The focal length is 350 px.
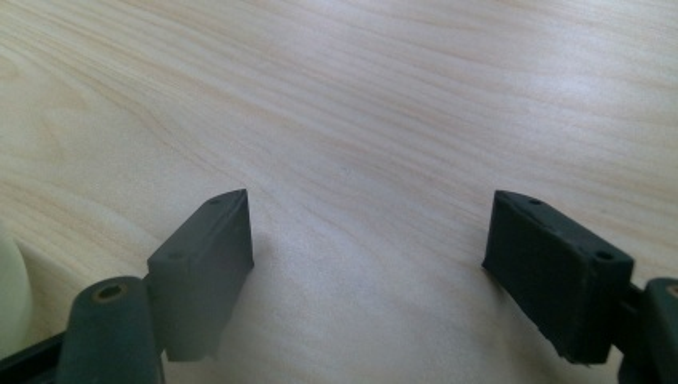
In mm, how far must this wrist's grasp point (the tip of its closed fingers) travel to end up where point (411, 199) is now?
17

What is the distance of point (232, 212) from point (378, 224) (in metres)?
0.048

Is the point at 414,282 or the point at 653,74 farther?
the point at 653,74

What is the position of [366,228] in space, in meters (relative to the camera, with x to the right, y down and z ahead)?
(0.009, 0.011, 0.110)

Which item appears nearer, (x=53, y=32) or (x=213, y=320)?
(x=213, y=320)

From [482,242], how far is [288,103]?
86 millimetres

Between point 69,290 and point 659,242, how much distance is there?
0.178 metres

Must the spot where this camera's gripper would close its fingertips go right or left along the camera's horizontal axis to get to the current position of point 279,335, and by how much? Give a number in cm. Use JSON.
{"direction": "left", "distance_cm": 2.5}

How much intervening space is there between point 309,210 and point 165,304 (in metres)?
0.057

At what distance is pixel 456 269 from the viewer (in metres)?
0.103

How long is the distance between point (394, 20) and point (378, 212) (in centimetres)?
10.1

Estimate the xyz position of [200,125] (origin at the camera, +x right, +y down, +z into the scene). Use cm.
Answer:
(-5.2, -2.5, 13.1)

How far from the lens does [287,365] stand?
0.090m

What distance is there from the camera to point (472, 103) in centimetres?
13.6

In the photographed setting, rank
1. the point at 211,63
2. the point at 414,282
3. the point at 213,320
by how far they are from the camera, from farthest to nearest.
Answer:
the point at 211,63, the point at 414,282, the point at 213,320

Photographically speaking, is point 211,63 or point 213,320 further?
point 211,63

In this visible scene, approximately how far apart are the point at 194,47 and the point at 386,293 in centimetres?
13.3

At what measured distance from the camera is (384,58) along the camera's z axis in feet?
0.487

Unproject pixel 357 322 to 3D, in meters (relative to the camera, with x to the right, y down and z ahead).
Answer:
(0.005, 0.036, 0.096)

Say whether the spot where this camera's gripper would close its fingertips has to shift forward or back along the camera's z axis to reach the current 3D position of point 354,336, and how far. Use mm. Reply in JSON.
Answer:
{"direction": "back", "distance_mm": 18}

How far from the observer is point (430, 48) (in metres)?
0.151

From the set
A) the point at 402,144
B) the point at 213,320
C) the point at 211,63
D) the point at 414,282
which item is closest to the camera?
the point at 213,320

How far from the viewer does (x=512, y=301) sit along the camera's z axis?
0.321ft

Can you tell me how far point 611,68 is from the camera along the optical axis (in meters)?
0.145

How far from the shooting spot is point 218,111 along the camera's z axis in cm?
13.4

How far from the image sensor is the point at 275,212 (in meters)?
0.113

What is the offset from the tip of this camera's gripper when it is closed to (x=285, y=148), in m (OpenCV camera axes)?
(-0.028, -0.024, 0.013)
